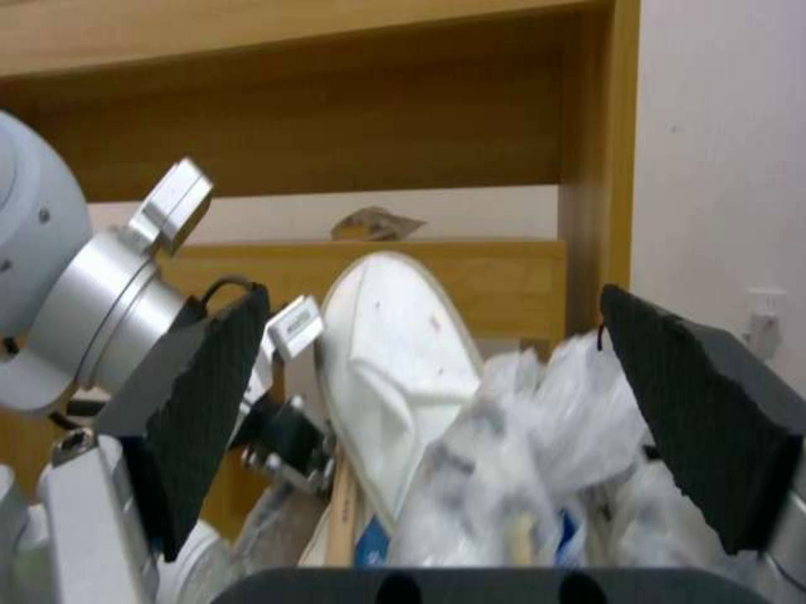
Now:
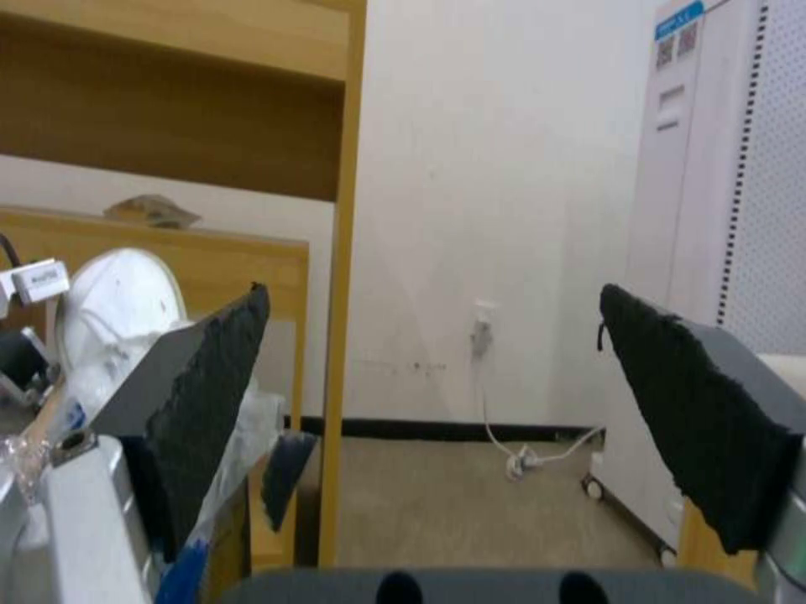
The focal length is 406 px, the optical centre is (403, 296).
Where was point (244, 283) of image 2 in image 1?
[487, 294]
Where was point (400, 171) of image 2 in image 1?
hidden
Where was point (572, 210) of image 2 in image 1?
out of view
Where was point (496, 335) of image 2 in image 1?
[784, 333]
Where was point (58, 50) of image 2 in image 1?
[283, 88]
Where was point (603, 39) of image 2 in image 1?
out of view
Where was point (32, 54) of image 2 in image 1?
[265, 98]
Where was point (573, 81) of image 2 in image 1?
out of view
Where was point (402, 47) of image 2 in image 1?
out of view
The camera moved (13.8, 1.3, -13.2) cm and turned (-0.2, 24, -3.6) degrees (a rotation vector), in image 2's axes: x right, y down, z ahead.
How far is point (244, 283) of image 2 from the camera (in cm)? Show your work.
Match in image 1: (487, 294)
Lens distortion: small
Corrected for the turn = (487, 294) rotated by (0.2, -24, 3.6) degrees = (315, 292)
Parallax in x = 315 − 244 = 71 px
Pixels from centre = 315 − 403 = -88 px
Depth = (focal length × move right − pixels from centre × move ahead) ÷ parallax = (406 × 13.8 − (-88) × (-13.2)) ÷ 71 = (5602.8 − 1161.6) ÷ 71 = 4441.2 ÷ 71 = 62.6 cm
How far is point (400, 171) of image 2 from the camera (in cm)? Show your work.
Match in image 1: hidden, so can't triangulate
Depth ≈ 134.3 cm
